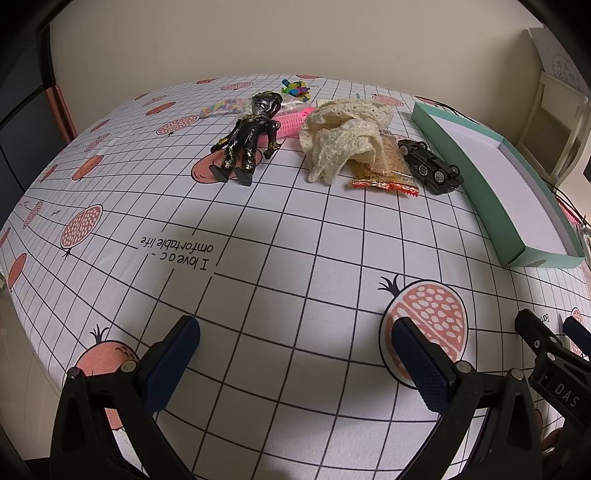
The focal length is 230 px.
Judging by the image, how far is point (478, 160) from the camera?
230 mm

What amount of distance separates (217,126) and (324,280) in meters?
0.258

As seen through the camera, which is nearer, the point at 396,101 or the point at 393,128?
the point at 393,128

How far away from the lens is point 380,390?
0.306ft

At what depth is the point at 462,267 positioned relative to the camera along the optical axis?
0.438 ft

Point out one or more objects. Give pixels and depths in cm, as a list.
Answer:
- grid-print cloth bench [296,240]: 14.7 cm

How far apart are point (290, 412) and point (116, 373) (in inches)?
3.08

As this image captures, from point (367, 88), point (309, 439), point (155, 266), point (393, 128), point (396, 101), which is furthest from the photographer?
point (367, 88)

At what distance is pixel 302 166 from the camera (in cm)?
19.5

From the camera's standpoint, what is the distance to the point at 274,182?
182 millimetres

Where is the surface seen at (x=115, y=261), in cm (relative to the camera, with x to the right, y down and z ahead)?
(-14.1, 0.6, 13.8)

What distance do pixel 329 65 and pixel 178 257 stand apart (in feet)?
1.948

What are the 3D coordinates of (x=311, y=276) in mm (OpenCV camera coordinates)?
(10, 13, 132)

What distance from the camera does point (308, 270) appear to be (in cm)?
13.4

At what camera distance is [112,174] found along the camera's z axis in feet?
0.706

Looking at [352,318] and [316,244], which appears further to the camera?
[316,244]

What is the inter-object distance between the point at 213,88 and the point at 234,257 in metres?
0.504

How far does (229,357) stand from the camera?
0.344 ft
